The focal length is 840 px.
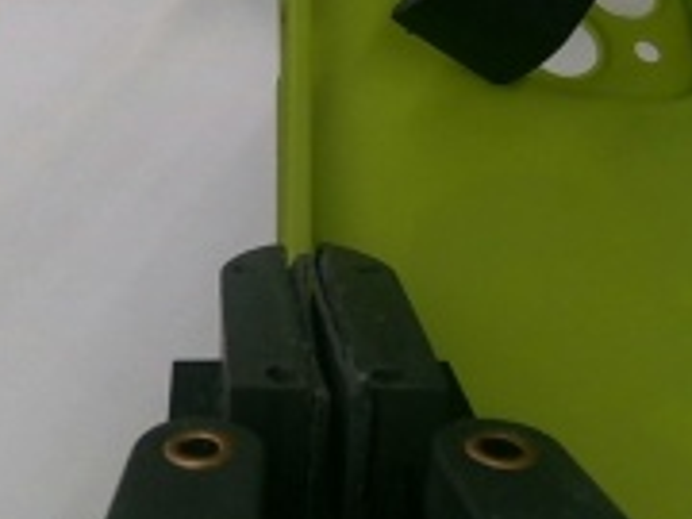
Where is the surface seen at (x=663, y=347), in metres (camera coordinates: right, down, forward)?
(0.038, 0.011, 0.110)

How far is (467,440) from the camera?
0.071 meters

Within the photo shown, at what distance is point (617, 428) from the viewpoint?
0.347ft

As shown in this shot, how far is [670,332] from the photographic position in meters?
0.111

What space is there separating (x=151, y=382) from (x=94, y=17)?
0.218 metres

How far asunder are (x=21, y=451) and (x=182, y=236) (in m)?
0.094

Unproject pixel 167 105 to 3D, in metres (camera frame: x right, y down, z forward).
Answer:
(-0.076, -0.065, 0.346)

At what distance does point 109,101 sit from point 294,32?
0.268 metres

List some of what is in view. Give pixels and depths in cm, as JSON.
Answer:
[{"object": "case", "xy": [555, 309], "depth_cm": 11.0}]

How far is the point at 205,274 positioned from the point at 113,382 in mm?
49

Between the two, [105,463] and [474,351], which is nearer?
[474,351]

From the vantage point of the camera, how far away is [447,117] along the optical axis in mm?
123

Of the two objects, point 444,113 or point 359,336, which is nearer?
point 359,336

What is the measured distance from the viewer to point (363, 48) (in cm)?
12.5

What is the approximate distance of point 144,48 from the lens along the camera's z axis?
37.5 cm

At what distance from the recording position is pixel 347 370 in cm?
7.7

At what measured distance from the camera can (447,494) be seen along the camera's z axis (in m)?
0.067

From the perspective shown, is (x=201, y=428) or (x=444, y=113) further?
(x=444, y=113)
